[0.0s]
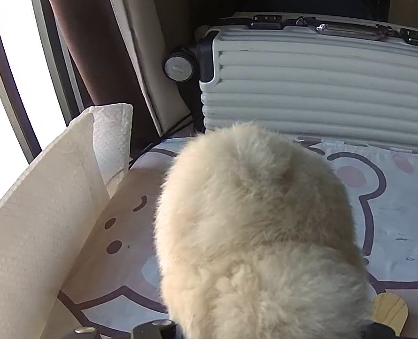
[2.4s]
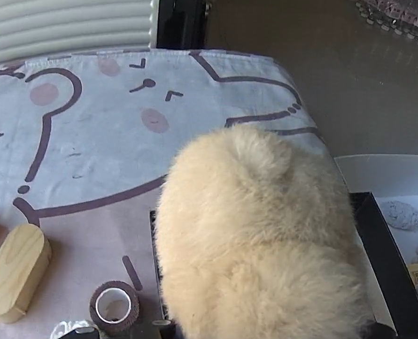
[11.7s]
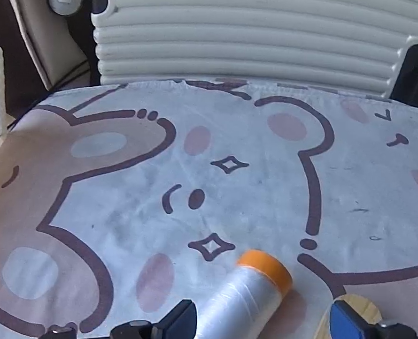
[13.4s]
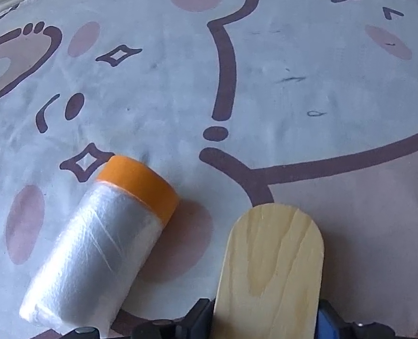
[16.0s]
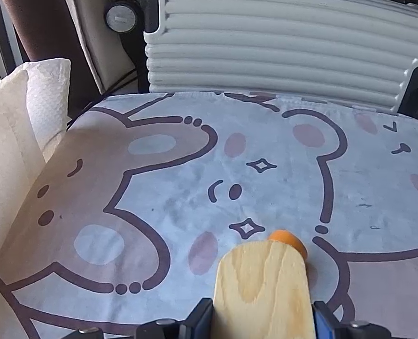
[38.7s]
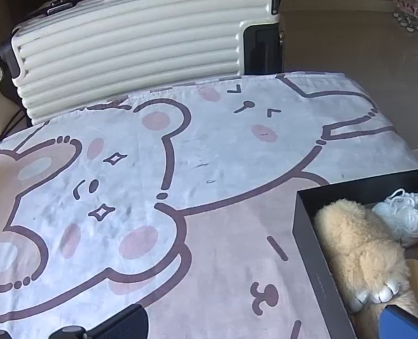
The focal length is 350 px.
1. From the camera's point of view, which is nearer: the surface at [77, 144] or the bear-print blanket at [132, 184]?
the bear-print blanket at [132, 184]
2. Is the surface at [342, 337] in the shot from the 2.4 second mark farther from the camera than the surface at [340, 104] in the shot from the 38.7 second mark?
no
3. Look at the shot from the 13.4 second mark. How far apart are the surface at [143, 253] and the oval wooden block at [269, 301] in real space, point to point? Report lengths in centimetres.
approx. 6.3 centimetres
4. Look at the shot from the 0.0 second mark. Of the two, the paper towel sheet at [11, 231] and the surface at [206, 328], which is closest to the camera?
the surface at [206, 328]
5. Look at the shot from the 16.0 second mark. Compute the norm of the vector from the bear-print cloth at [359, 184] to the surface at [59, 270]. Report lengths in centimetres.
approx. 37.4 centimetres
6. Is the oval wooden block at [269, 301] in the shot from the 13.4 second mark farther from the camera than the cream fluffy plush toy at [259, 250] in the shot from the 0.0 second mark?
yes
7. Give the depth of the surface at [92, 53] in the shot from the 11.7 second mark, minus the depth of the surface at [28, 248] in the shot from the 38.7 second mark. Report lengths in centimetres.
8.0 centimetres
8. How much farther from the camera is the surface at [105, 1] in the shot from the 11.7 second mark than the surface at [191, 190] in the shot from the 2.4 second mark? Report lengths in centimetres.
28.2 centimetres
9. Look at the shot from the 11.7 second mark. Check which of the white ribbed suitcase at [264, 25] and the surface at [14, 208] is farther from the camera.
the white ribbed suitcase at [264, 25]
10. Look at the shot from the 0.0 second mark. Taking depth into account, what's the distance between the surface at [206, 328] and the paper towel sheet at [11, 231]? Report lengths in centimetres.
approx. 34.5 centimetres
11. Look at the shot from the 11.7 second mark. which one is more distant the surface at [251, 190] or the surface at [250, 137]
the surface at [250, 137]
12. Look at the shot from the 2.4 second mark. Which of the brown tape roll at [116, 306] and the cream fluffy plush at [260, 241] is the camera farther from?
the brown tape roll
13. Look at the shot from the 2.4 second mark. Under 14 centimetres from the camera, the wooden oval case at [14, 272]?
no
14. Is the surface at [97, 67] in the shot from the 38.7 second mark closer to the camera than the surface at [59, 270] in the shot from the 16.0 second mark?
no
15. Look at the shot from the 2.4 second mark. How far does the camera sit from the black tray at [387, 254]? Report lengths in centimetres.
approx. 27.2 centimetres
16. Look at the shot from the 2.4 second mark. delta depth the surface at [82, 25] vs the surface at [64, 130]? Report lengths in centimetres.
approx. 7.1 centimetres
